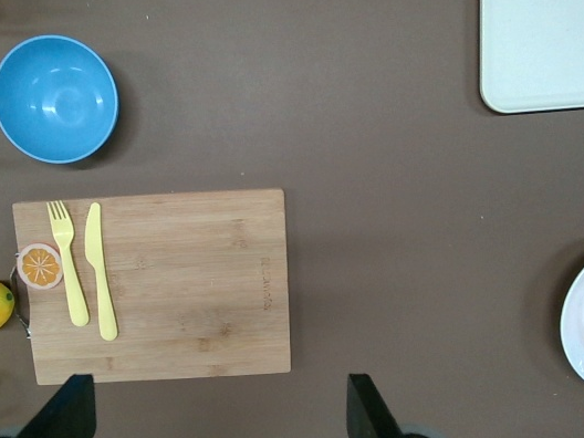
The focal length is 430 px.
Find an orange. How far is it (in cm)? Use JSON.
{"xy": [40, 271], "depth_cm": 52.5}
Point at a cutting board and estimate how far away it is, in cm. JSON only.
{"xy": [197, 260], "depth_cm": 53.0}
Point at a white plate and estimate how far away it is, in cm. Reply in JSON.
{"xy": [581, 310], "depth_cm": 55.6}
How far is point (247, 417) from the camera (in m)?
0.575
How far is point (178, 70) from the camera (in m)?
0.511
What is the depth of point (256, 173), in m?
0.530
